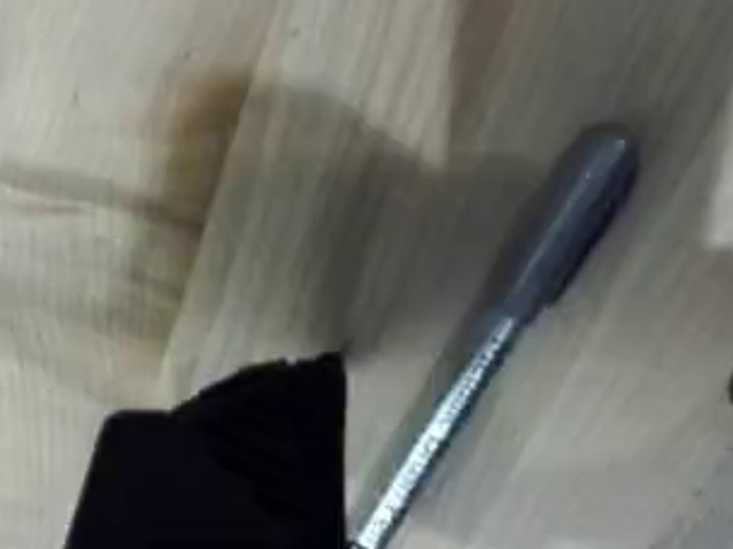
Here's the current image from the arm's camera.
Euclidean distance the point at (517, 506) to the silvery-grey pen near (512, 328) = 5.8cm
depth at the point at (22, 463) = 22.4cm
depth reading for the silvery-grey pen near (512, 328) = 19.6cm
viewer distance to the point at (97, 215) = 19.4cm
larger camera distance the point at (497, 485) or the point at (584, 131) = The point at (497, 485)
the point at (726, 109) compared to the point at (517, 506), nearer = The point at (726, 109)
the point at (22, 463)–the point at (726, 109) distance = 18.7cm
